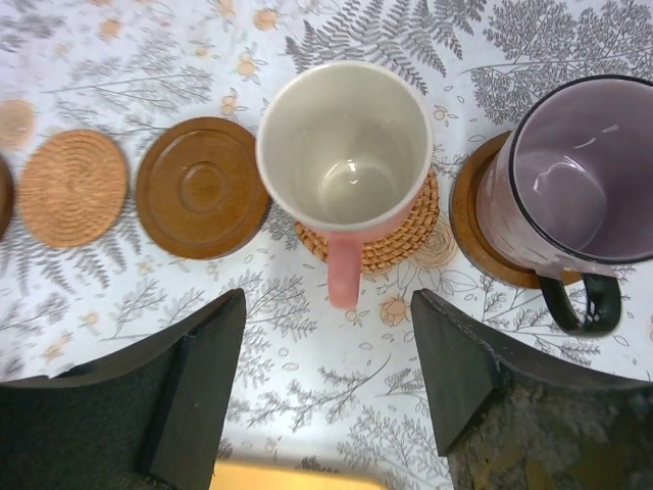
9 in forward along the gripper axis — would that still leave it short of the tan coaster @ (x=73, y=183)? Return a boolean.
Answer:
False
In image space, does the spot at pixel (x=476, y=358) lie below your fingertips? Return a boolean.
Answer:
True.
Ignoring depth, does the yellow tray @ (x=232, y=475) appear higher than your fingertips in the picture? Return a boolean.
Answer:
False.
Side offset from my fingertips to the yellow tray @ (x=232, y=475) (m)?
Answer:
Left: 0.068 m.
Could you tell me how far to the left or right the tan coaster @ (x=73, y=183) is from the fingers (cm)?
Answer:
Left: 20.6 cm.
